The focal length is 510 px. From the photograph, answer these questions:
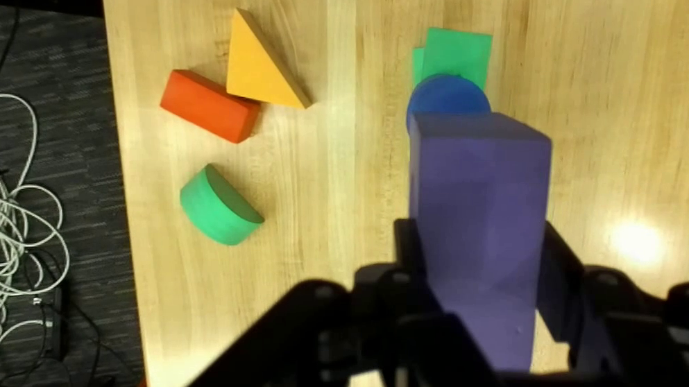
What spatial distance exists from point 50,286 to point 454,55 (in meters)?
1.527

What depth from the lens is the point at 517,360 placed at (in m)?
0.159

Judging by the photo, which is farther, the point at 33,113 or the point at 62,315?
the point at 62,315

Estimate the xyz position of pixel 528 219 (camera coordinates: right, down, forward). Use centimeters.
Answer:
(5.6, 0.8, 15.2)

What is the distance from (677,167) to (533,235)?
16.83 inches

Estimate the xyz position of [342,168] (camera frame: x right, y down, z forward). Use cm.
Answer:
(-0.1, -2.5, 50.7)

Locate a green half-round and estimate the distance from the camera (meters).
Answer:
[218,207], 0.488 meters

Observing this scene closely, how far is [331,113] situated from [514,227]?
359 mm

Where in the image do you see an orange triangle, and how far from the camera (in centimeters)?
[256,68], 45.5 centimeters

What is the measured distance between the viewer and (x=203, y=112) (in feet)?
1.531

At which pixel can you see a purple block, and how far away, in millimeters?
(485, 186), 152 millimeters

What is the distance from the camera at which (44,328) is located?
152.6cm

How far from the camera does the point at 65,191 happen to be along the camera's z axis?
4.701ft

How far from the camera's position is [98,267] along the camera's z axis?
1482 mm

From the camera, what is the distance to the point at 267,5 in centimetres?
47.8

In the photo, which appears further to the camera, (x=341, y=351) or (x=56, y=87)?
(x=56, y=87)

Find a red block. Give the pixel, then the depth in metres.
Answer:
(209,106), 0.465 metres

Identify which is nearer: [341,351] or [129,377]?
[341,351]

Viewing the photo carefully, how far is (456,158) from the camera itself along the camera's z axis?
0.151 meters

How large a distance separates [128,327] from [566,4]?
1.458 metres

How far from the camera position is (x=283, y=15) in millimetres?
479
